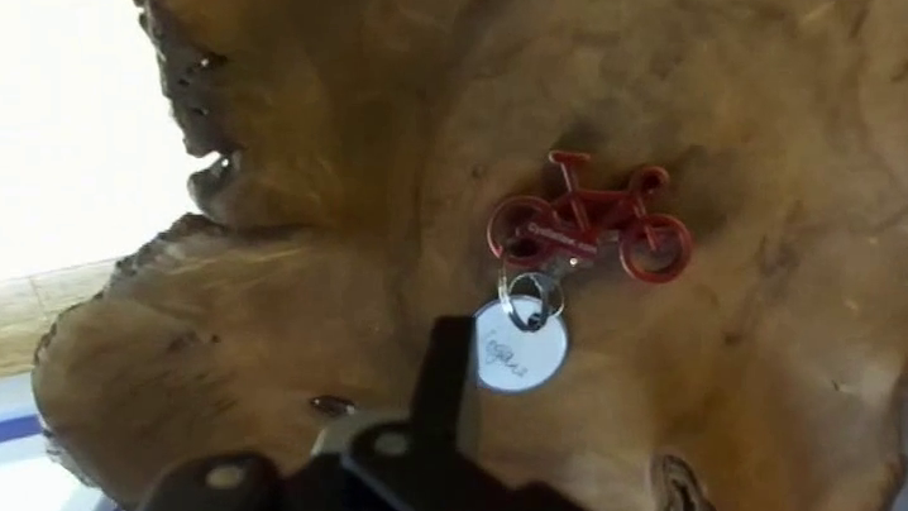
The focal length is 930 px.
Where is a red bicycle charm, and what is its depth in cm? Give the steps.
Position in the image: (538, 228)
Opposite edges: (500, 205), (684, 225)
Size in the image = sqrt((684 - 500)**2 + (225 - 205)**2) = 185 px
Actual size ~ 5.2 cm
Depth = focal length * actual size / size in the image = 930 * 5.2 / 185 = 26.1 cm
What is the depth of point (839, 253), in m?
0.266
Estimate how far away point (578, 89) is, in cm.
25.2
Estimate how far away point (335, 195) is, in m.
0.230
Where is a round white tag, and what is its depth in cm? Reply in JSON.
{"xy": [521, 354], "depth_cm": 27.4}
